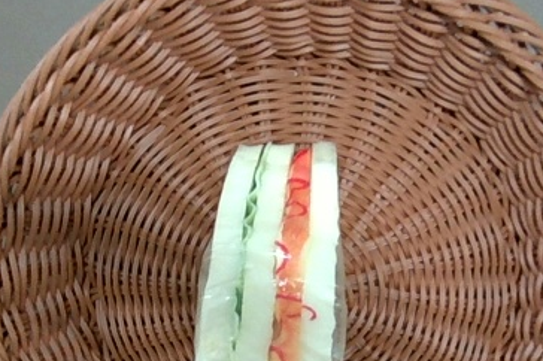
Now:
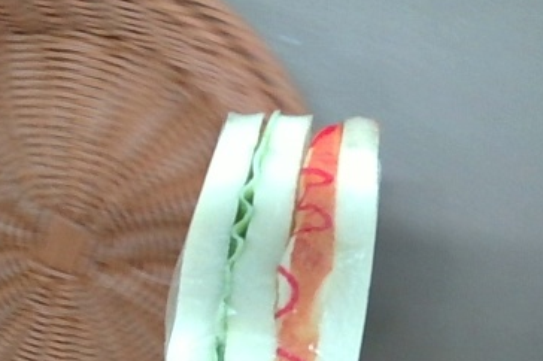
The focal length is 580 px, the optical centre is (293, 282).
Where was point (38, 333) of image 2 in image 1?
hidden
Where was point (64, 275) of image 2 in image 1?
hidden
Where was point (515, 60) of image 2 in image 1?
out of view
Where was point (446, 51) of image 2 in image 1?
out of view
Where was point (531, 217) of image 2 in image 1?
out of view
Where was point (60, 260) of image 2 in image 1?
hidden
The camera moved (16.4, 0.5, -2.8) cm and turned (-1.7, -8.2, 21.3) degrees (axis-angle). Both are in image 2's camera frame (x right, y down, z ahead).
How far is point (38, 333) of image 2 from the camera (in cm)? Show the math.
Match in image 1: hidden, so can't triangulate
Estimated depth ≈ 33.0 cm
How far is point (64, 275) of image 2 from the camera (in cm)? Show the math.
Match in image 1: hidden, so can't triangulate
Estimated depth ≈ 32.0 cm
